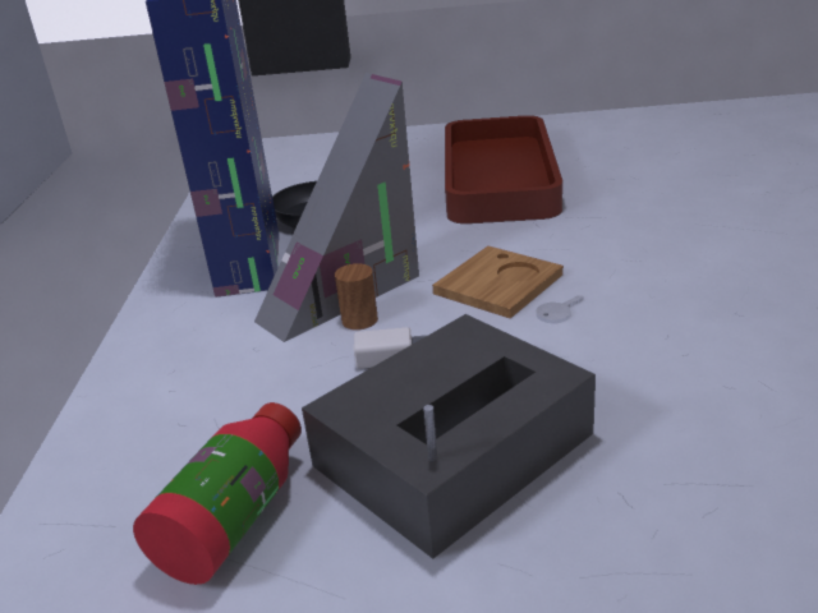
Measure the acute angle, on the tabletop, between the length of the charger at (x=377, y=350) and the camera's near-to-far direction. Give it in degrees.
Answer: ~89 degrees.
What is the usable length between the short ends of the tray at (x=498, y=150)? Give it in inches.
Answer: ~8.2 inches.
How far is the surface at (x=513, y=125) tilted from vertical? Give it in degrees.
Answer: ~1 degree.
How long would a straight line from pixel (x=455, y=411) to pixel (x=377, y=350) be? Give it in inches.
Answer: ~4.2 inches.
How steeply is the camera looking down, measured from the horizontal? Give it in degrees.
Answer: ~30 degrees.
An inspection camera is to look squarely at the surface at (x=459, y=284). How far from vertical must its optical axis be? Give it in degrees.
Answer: ~1 degree.
